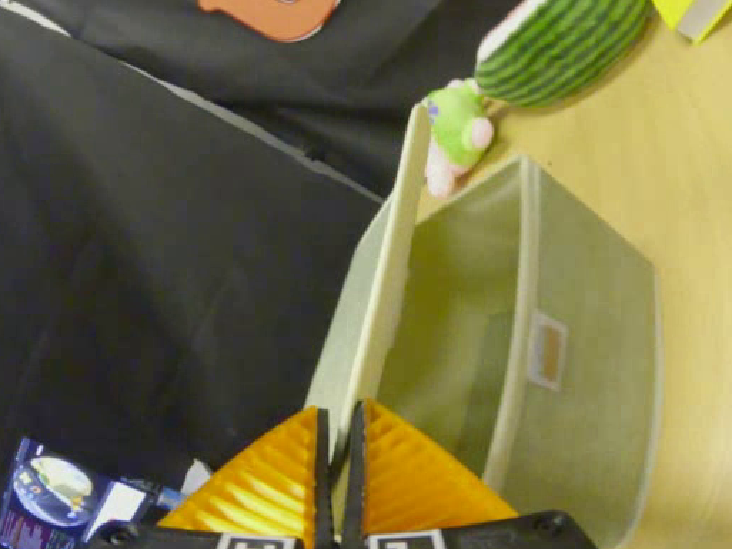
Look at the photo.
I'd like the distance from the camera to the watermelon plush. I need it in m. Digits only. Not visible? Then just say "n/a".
0.422
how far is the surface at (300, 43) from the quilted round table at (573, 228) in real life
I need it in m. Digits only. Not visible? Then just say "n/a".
n/a
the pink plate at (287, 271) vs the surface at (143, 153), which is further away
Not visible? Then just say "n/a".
n/a
